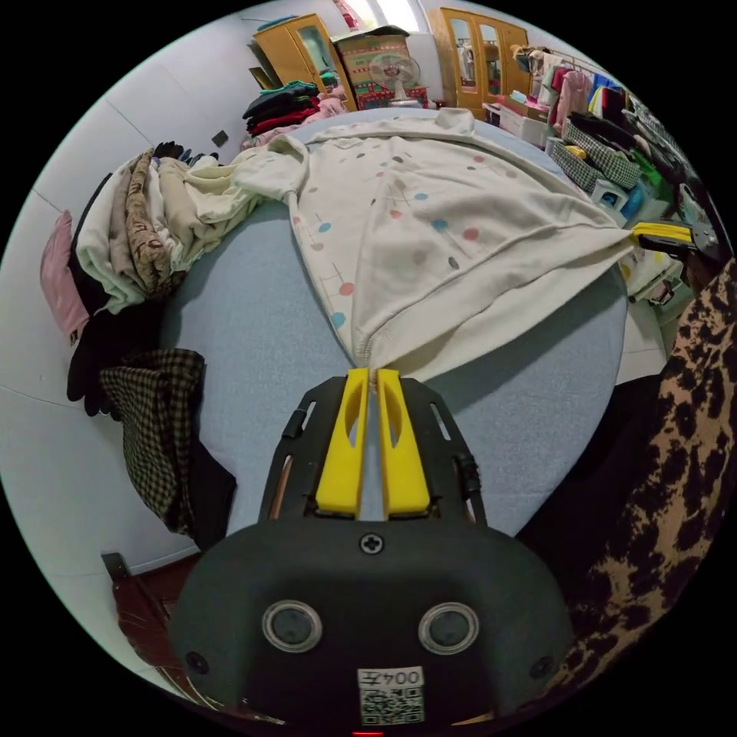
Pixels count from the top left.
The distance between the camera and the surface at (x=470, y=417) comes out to 20.8 centimeters.
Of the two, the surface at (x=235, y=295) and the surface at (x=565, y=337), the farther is the surface at (x=235, y=295).
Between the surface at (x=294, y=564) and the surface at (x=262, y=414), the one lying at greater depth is the surface at (x=262, y=414).
